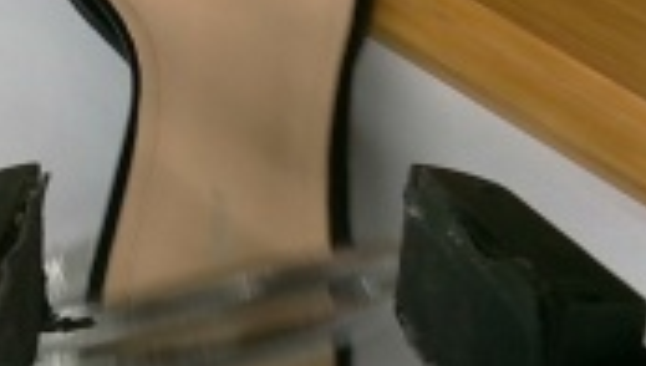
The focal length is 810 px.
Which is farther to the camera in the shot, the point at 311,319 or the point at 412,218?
the point at 311,319

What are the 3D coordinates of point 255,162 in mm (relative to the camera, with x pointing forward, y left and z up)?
(177, 15, 4)

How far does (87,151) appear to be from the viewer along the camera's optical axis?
211 mm

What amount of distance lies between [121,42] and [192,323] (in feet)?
0.260

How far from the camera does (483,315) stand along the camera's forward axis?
0.287 ft

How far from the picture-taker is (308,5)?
0.189 metres

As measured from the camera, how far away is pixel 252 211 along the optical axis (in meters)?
0.174

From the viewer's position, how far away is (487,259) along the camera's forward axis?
0.284ft

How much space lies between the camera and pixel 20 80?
214mm

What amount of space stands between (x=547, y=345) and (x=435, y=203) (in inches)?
0.97

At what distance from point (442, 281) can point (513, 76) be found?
0.136m

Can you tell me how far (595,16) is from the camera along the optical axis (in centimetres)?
23.5

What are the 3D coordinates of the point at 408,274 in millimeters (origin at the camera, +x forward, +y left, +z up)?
(103, -10, -11)

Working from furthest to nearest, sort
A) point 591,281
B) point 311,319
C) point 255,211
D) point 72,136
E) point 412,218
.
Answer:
point 72,136 → point 255,211 → point 311,319 → point 412,218 → point 591,281

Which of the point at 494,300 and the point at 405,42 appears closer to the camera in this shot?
the point at 494,300

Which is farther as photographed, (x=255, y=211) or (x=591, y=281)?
(x=255, y=211)

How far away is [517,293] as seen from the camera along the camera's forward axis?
0.082 metres

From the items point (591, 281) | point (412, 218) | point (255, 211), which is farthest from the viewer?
point (255, 211)

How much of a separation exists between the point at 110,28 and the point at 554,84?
0.114 meters

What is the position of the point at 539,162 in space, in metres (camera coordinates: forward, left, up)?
(0.226, -0.054, 0.005)

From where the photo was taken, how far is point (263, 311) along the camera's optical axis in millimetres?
142

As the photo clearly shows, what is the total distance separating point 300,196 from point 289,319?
3.9 cm

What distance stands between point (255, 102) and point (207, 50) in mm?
17
